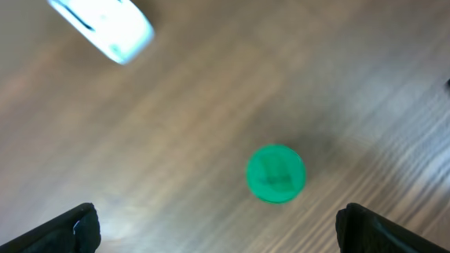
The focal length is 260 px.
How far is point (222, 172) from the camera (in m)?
0.341
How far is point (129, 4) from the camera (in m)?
0.367
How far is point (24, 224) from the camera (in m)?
0.366
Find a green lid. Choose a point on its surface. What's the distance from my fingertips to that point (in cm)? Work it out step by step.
Where the fingertips would meet: pixel (219, 216), depth ≈ 9.5 cm
Green lid: pixel (276, 173), depth ≈ 24.6 cm
Forward = object depth − fingertip depth = 24.6 − 9.5 = 15.1 cm
Right of the fingertips ≈ 5.3 cm
Down from the fingertips ≈ 1.2 cm
Straight-line distance = √(forward² + right² + down²) = √(15.1² + 5.3² + 1.2²) = 16.0 cm
